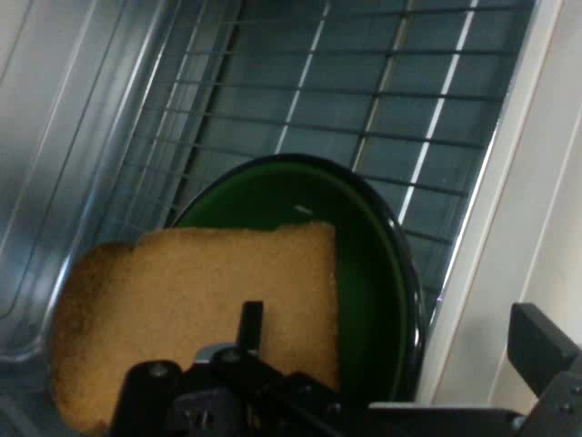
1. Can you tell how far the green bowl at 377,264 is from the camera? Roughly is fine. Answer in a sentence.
The camera's distance to the green bowl at 377,264 comes out to 24 centimeters.
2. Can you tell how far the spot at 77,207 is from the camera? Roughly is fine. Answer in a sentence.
The camera's distance to the spot at 77,207 comes out to 45 centimeters.
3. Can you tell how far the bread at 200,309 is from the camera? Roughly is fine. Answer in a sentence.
The camera's distance to the bread at 200,309 comes out to 26 centimeters.
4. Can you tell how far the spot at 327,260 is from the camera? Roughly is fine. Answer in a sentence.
The camera's distance to the spot at 327,260 comes out to 26 centimeters.
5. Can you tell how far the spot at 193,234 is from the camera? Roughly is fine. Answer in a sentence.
The camera's distance to the spot at 193,234 comes out to 28 centimeters.
